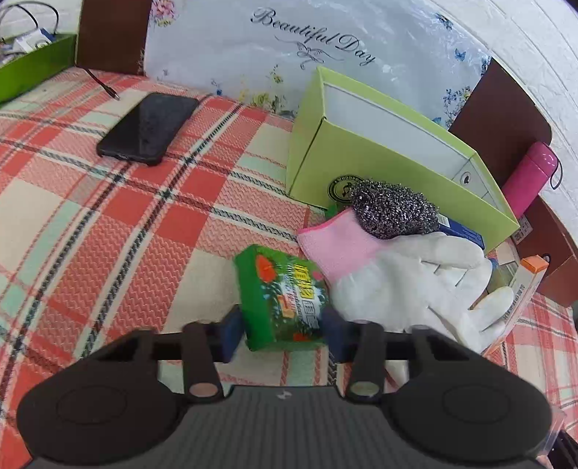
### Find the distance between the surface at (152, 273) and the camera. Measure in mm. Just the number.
167

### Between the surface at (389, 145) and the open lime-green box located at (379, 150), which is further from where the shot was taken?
surface at (389, 145)

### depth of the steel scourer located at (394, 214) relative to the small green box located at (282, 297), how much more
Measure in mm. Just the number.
57

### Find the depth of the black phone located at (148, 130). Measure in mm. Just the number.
242

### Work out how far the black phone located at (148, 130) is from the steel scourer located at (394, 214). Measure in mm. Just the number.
248

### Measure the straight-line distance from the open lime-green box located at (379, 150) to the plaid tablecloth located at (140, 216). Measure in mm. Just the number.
194

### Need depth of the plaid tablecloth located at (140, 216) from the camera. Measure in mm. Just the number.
190

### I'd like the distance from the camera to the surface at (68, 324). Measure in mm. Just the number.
122

